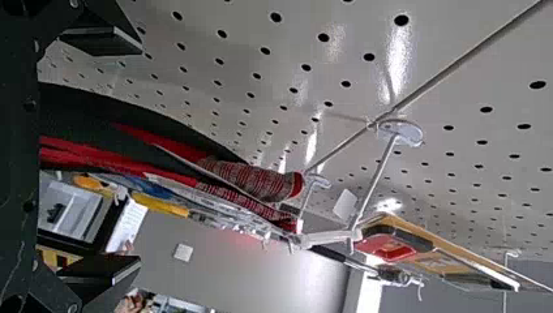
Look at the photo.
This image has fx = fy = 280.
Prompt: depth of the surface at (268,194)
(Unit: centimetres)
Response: 15.3

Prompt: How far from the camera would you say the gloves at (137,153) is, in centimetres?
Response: 12.9

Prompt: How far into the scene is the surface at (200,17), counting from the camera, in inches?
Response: 6.8

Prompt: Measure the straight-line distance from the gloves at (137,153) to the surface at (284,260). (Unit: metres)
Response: 2.354

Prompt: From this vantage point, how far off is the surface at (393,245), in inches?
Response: 14.9

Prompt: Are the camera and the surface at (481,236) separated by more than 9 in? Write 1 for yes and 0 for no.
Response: 1

